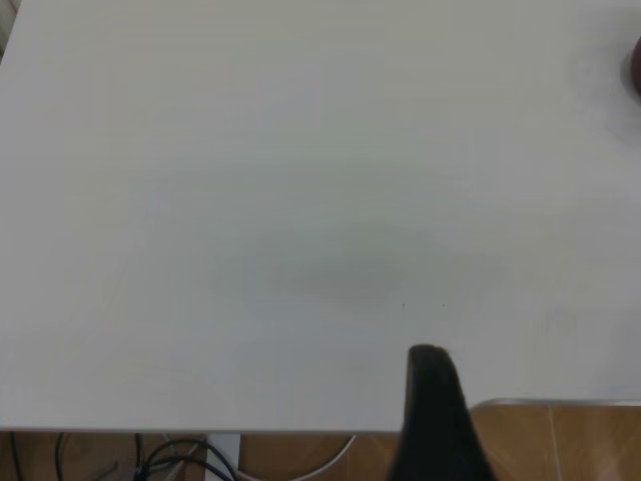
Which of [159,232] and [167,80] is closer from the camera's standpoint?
[159,232]

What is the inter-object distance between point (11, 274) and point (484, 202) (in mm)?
400

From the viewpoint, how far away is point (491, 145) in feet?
1.826

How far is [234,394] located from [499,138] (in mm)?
323

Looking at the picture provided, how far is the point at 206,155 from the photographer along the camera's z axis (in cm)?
55.6

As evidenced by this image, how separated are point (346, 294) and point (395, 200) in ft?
0.319

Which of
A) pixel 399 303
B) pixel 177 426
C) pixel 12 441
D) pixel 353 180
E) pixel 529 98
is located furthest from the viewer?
pixel 12 441

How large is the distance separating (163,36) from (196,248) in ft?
0.791

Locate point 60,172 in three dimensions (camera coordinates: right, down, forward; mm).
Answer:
(-237, -67, 550)

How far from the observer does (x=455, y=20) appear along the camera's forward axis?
62.2 centimetres

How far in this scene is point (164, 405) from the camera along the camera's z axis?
18.14 inches

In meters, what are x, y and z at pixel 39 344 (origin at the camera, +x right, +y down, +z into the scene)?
(-0.224, 0.075, 0.483)

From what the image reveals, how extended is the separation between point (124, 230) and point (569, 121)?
16.09 inches

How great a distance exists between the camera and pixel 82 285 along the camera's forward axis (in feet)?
1.651

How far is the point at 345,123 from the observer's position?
570mm

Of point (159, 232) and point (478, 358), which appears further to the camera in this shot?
point (159, 232)

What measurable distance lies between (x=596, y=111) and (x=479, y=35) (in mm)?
136

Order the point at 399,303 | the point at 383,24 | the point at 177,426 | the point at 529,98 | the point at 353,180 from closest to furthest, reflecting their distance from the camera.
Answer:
the point at 177,426
the point at 399,303
the point at 353,180
the point at 529,98
the point at 383,24

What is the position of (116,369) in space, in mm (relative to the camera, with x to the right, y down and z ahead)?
(-161, 93, 473)

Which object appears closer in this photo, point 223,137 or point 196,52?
point 223,137

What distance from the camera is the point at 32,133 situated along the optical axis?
569 millimetres

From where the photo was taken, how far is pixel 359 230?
52.1cm

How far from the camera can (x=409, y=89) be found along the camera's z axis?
0.585 m
